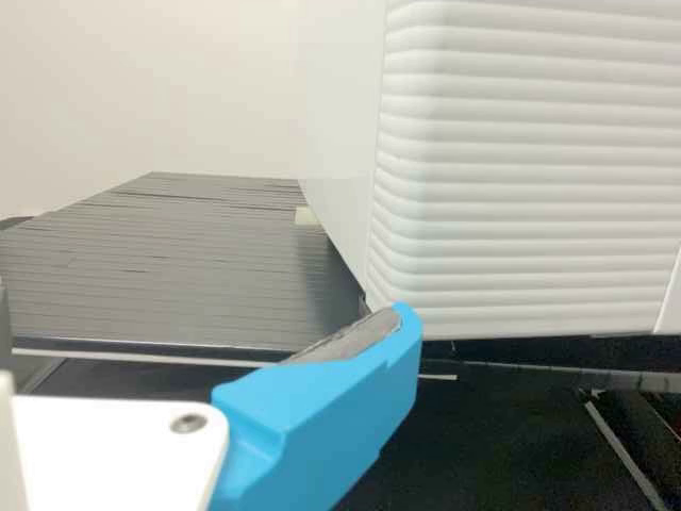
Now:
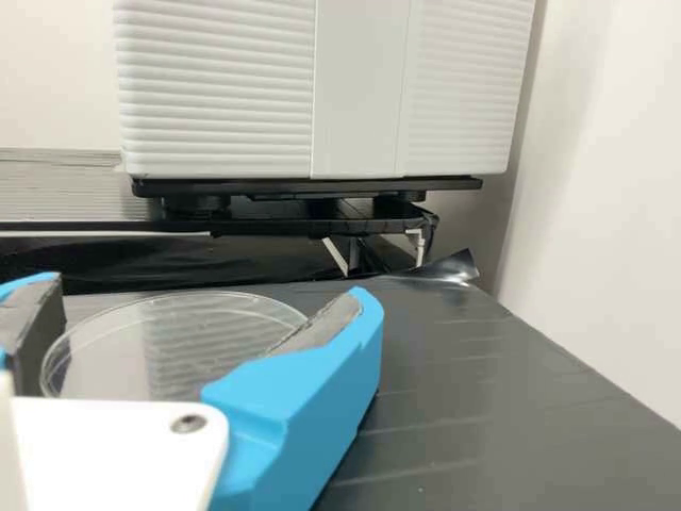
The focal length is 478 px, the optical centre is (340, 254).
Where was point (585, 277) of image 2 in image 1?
out of view
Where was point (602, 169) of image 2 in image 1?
out of view
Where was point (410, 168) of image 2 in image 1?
out of view
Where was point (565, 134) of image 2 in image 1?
out of view
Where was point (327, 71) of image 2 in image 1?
out of view
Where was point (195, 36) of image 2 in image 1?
[522, 151]
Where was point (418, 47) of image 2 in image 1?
out of view
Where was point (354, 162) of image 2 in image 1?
out of view
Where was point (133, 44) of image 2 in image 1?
[431, 166]
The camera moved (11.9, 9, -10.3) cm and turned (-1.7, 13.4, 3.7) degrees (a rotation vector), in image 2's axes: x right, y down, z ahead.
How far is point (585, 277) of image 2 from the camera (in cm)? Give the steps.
In image 1: out of view, so can't triangulate
Estimated depth ~ 40.6 cm
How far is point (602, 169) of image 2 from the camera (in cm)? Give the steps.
In image 1: out of view, so can't triangulate
Estimated depth ~ 38.1 cm
